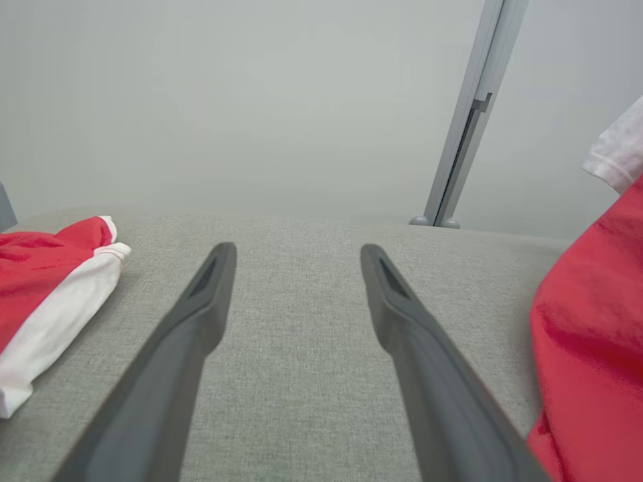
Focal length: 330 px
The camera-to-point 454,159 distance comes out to 27 inches.
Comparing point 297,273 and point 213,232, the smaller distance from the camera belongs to point 297,273.
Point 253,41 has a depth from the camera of 22 inches.
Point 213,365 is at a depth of 8 inches.
